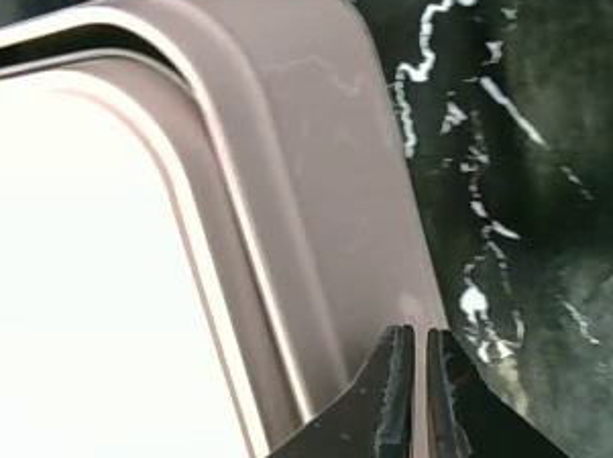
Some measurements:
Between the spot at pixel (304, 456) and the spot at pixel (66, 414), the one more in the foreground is the spot at pixel (304, 456).
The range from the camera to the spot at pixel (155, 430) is 0.142 m.
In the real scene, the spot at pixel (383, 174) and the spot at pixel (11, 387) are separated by 0.081 m, point to point.
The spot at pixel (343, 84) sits 0.148 m from the camera.
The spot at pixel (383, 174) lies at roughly 0.156 m from the camera.
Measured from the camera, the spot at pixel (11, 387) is 0.159 m away.
